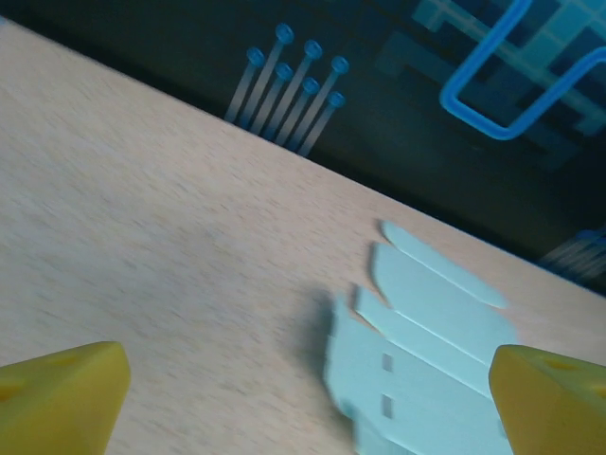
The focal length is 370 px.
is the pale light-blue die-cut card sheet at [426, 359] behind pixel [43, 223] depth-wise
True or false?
True.
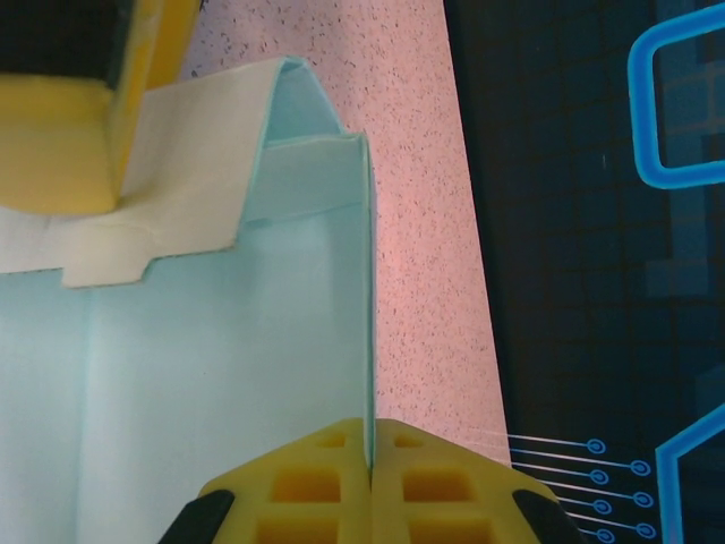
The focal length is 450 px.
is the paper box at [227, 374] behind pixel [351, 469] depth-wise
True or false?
True.
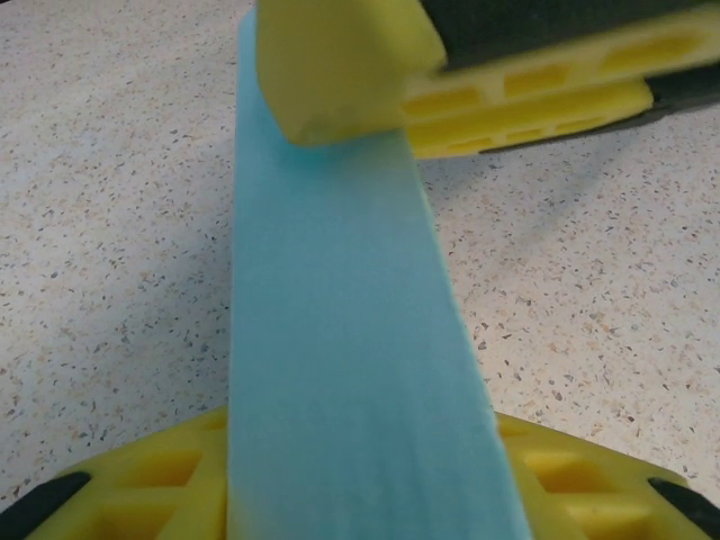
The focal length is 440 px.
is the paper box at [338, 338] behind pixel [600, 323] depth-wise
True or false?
False.
